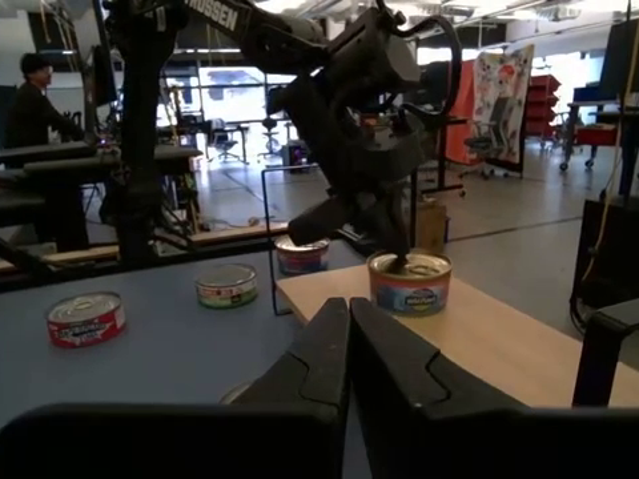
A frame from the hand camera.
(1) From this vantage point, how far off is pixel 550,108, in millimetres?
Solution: Its depth is about 4860 millimetres.
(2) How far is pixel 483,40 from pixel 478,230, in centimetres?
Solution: Around 260.5 centimetres, point to point.
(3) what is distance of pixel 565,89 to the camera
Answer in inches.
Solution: It's about 185.3 inches away.
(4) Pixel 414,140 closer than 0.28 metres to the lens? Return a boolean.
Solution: False
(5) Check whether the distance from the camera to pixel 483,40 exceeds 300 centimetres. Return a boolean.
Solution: True
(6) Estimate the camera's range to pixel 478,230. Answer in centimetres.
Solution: 353.9 centimetres from the camera.
